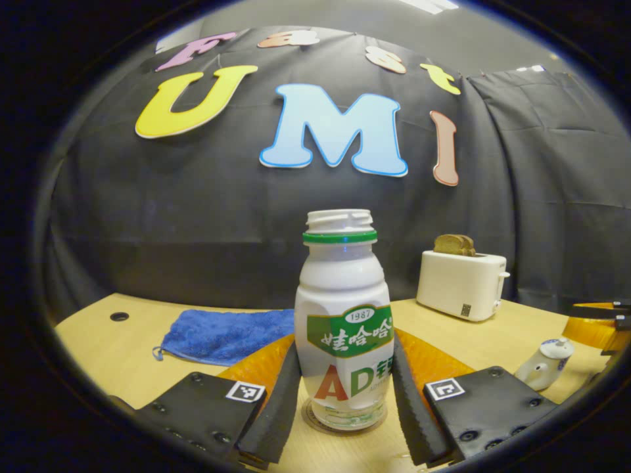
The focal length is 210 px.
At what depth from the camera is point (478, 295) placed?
13.69 inches

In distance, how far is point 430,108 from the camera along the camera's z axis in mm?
546

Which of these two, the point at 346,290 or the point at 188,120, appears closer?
the point at 346,290

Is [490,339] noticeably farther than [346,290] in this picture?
Yes

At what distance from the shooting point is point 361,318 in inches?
3.41

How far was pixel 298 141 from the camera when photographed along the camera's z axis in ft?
1.488

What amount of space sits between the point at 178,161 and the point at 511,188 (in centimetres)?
121.1

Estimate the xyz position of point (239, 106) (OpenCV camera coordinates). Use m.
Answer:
(-0.210, -0.375, 0.419)

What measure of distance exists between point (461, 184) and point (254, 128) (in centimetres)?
69.0

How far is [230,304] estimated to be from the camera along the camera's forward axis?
0.471 metres

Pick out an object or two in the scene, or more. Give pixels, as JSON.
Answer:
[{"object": "table", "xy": [117, 355]}, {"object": "water bottle", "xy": [344, 315]}, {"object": "teapot", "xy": [543, 363]}, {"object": "coaster", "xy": [312, 420]}]

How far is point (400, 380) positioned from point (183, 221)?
0.517m

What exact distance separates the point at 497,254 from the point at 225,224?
946 millimetres

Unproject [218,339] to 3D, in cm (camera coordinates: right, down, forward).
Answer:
(-16.1, 18.1, 27.3)

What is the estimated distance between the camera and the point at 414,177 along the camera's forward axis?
0.534 m

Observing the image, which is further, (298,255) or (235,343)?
(298,255)

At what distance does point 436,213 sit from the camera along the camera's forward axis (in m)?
0.568

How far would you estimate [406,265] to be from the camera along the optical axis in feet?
1.816
